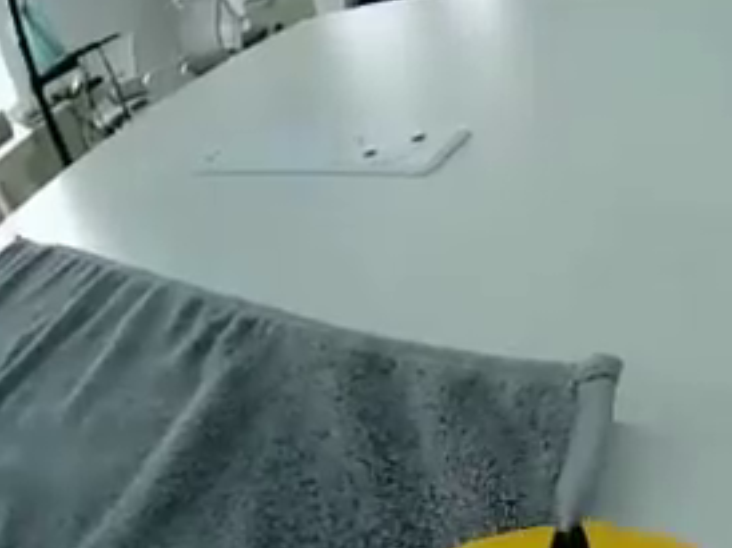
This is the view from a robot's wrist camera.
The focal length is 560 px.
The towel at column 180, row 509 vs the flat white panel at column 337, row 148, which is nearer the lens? towel
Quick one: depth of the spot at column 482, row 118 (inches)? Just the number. 14.4
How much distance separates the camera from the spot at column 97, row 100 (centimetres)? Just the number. 226.3
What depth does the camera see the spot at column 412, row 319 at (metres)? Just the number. 0.228
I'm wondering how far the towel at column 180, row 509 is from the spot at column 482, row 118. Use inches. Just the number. 11.8
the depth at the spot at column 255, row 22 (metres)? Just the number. 3.808
